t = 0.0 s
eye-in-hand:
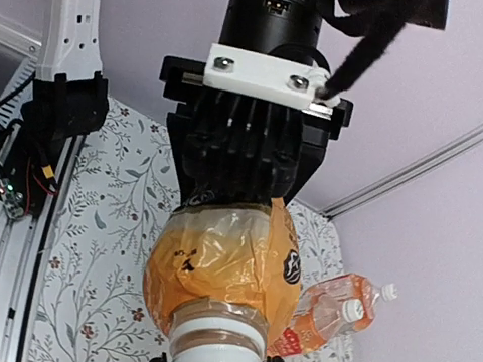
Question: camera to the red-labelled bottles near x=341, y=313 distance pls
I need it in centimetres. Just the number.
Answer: 43.2

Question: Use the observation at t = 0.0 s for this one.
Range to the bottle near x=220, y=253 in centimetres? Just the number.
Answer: 10.8

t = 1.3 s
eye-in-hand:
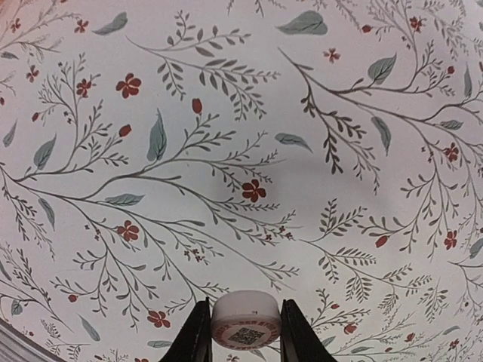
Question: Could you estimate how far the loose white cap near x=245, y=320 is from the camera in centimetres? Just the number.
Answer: 8.4

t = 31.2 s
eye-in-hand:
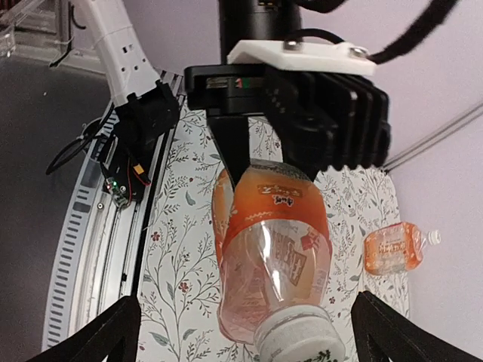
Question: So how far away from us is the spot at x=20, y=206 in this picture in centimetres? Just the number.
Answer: 30.3

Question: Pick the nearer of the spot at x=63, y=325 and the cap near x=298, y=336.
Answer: cap near x=298, y=336

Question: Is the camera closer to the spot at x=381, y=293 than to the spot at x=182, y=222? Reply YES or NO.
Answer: NO.

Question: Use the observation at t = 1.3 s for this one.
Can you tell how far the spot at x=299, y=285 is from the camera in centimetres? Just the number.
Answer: 16.8

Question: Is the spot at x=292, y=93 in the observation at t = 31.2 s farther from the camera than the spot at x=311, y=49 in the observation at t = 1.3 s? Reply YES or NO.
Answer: NO.

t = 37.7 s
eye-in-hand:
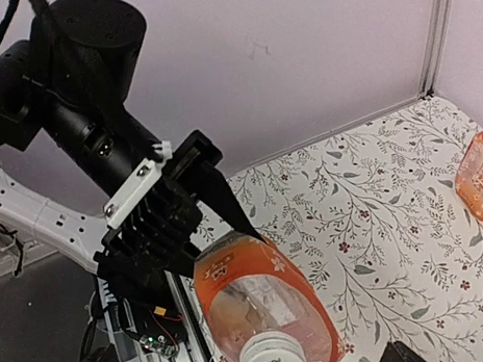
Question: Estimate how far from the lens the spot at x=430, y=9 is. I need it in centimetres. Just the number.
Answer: 66.0

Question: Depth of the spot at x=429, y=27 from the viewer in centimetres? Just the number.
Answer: 69.5

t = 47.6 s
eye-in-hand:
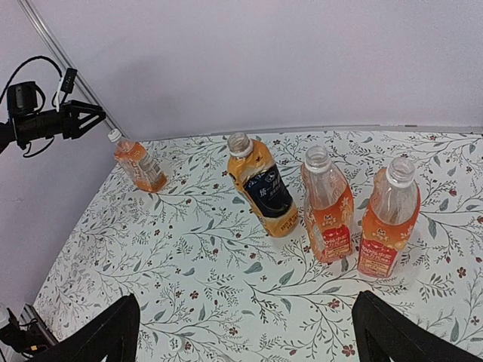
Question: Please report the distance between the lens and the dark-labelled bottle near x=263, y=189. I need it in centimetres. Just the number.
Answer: 35.9

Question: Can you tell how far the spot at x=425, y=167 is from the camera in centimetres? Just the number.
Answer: 41.2

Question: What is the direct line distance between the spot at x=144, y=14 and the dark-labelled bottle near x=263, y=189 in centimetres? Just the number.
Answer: 51.4

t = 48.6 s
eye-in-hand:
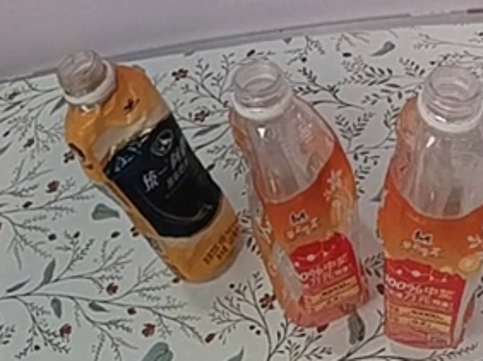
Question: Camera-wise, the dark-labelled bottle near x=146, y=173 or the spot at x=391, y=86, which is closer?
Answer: dark-labelled bottle near x=146, y=173

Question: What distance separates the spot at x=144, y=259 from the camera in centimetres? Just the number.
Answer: 48.7

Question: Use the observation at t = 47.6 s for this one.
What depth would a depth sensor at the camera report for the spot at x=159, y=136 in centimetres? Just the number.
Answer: 88.1

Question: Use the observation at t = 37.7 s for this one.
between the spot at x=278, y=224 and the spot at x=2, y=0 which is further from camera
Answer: spot at x=278, y=224

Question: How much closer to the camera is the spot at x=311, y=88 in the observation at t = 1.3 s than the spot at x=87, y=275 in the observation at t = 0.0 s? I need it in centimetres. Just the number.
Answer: 24.0

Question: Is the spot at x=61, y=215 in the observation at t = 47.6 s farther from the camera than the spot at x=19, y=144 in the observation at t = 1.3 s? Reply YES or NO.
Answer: YES.

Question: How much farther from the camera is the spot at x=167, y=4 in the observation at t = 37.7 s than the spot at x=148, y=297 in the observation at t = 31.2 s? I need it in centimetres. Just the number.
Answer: 12.3

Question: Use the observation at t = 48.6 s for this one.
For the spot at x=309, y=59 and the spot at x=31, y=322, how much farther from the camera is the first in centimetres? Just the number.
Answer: 10.0

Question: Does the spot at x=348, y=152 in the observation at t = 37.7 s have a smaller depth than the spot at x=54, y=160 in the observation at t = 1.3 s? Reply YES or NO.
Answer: NO.

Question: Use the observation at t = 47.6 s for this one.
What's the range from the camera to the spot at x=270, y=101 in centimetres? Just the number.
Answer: 60.9

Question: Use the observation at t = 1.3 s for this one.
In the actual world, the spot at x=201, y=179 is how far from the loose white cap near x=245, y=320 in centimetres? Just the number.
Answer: 9.3

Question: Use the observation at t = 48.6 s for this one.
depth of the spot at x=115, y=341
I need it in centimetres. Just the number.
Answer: 44.4

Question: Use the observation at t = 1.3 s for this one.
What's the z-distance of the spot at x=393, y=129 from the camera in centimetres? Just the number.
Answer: 15.5

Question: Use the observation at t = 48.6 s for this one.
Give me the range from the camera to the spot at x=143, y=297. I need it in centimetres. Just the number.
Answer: 46.3

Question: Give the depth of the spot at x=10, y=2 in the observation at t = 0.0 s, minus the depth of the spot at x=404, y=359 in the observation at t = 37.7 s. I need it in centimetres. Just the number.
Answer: 35.0

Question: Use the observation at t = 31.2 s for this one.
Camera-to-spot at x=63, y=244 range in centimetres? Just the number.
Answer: 31.9

